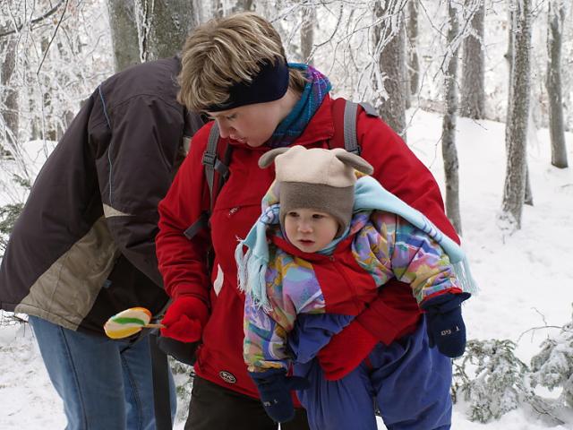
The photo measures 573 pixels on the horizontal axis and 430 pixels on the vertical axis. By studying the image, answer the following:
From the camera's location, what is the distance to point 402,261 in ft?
10.9

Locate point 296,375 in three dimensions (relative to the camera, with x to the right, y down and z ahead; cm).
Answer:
(3, 46, 364)

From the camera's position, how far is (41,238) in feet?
15.0

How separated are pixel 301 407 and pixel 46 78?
22.1 meters

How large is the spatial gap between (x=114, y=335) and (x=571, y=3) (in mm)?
13323

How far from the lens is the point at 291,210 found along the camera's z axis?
3.35 meters

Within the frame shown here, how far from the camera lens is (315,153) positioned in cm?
338

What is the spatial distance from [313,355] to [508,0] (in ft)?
27.8

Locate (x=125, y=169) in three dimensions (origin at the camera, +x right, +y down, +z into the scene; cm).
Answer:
(-53, -15, 417)

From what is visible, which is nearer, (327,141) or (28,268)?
(327,141)

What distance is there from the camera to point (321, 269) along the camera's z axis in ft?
11.2

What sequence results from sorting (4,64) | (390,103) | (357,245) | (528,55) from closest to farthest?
(357,245) → (390,103) → (4,64) → (528,55)

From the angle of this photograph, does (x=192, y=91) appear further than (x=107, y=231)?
No

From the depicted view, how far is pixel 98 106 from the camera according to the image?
14.4 feet

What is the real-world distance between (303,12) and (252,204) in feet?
26.9

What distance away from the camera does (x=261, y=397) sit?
358 centimetres

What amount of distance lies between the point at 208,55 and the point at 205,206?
0.77 meters

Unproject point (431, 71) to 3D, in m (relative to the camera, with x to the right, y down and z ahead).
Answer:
(3.78, -3.74, 33.19)

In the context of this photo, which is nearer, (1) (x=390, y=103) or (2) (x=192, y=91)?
(2) (x=192, y=91)

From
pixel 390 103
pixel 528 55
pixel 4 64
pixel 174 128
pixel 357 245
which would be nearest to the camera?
pixel 357 245

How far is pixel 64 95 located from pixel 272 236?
1446 cm

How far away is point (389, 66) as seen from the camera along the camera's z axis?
502 inches

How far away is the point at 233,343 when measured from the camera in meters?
3.94
